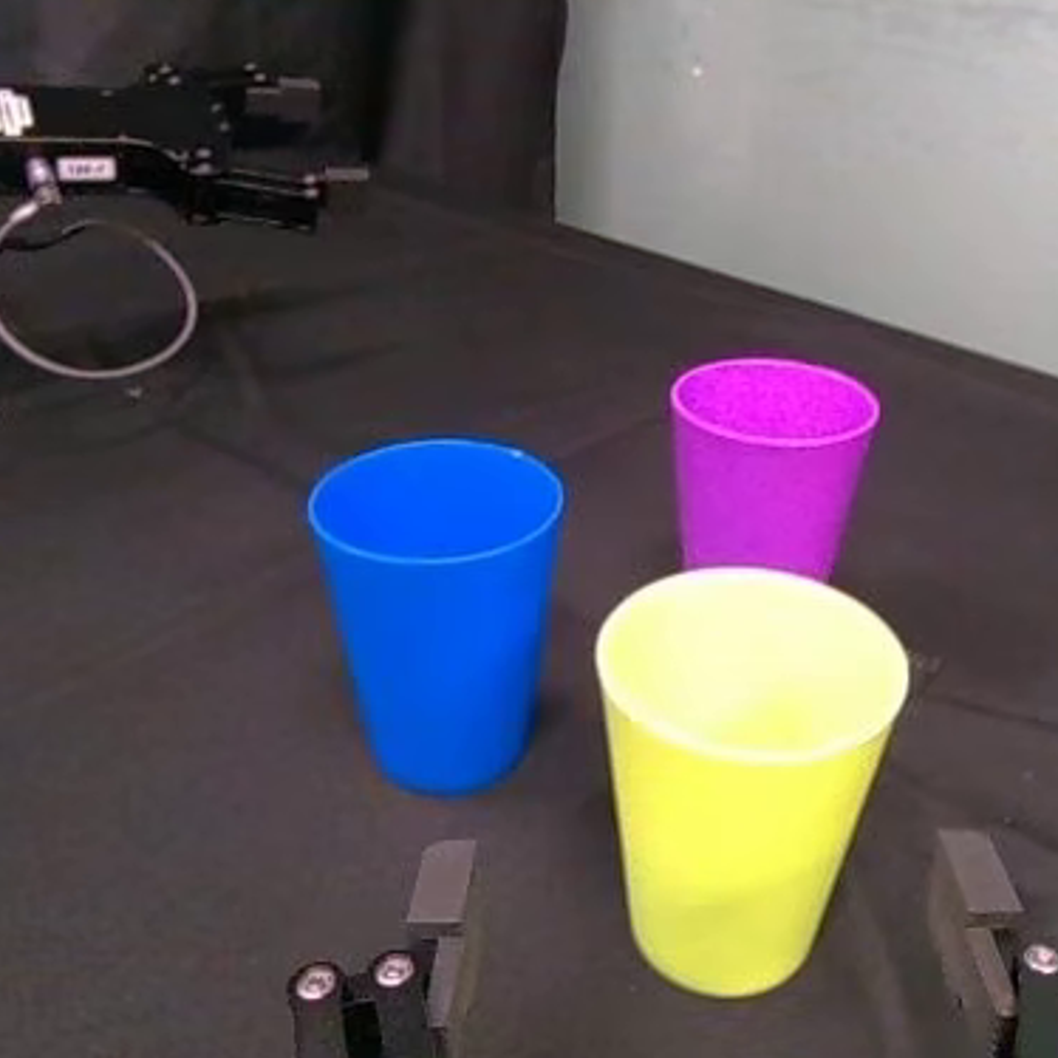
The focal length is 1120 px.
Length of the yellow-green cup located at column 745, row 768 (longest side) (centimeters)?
Approximately 9.4 centimeters.
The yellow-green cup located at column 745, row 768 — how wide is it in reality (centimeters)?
5.5 centimeters
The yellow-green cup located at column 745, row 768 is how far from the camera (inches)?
It's roughly 8.1 inches from the lens.
